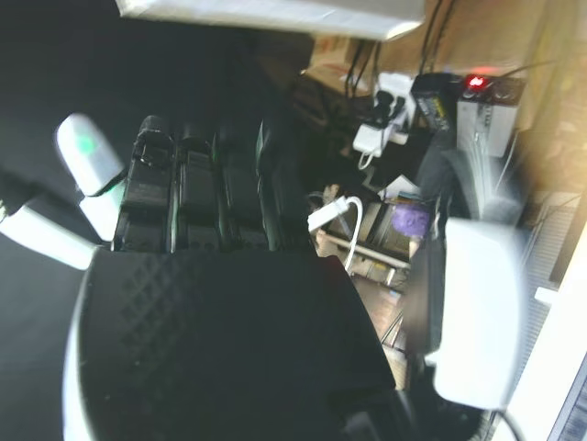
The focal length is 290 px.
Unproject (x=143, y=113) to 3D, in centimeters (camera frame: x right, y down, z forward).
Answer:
(-27.8, -22.7, 52.7)

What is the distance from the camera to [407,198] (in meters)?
0.808

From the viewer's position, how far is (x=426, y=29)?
0.516 m

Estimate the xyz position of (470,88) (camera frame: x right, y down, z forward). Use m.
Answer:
(0.307, -0.256, 0.489)

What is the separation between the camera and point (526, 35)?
429 mm

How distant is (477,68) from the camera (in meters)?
0.471

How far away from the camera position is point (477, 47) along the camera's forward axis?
1.545 feet

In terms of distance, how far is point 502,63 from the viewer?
447mm

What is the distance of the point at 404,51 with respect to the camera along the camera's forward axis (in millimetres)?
548

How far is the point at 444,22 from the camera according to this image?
496 millimetres

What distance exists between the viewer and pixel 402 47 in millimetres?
552
